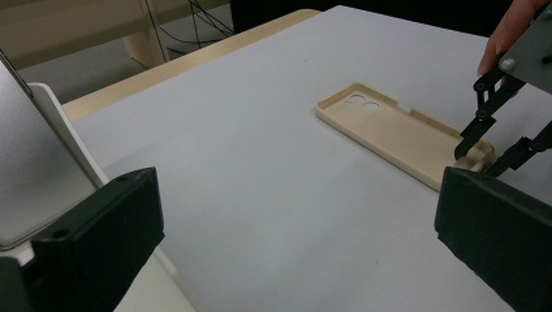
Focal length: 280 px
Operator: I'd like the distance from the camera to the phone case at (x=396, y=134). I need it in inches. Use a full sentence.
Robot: The estimated depth of the phone case at (x=396, y=134) from the camera is 11.8 inches.
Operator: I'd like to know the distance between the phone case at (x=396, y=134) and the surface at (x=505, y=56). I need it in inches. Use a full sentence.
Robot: The real-world distance between the phone case at (x=396, y=134) and the surface at (x=505, y=56) is approximately 4.5 inches.
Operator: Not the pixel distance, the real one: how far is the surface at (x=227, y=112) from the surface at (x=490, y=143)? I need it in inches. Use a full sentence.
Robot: The actual distance between the surface at (x=227, y=112) and the surface at (x=490, y=143) is close to 10.9 inches.
